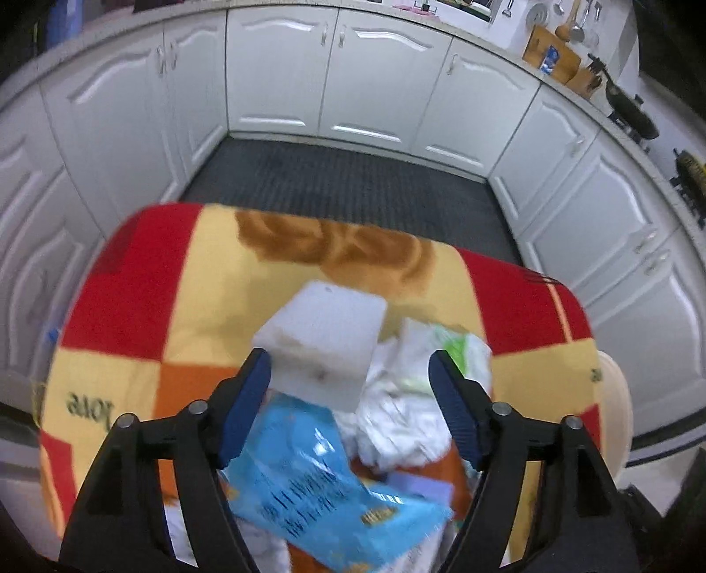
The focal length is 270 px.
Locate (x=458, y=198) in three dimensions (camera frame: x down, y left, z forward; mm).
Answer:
(-434, -527, 1189)

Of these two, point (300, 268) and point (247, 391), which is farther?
point (300, 268)

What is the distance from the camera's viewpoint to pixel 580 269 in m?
0.663

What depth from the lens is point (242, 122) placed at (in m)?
1.059

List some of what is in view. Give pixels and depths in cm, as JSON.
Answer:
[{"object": "white foam block", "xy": [326, 340], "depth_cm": 13.6}, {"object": "blue packet", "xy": [309, 481], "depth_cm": 11.2}, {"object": "dark floor mat", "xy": [344, 185], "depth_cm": 107.7}]

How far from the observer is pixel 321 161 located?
1138mm

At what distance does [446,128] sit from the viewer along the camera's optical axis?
1058 mm

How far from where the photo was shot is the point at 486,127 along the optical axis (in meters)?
1.011

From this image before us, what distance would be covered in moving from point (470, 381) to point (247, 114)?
4.523ft

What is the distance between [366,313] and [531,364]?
0.176 meters

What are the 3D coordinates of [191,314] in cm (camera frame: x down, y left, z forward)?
(1.9, 11.8, 18.0)

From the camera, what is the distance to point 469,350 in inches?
7.02

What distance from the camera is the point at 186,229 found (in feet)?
0.708

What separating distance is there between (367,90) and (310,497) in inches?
49.89

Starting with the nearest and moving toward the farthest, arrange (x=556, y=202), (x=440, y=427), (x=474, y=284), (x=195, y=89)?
(x=440, y=427) < (x=474, y=284) < (x=195, y=89) < (x=556, y=202)

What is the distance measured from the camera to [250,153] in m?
1.095

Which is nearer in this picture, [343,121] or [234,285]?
[234,285]

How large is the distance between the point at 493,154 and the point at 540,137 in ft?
1.084
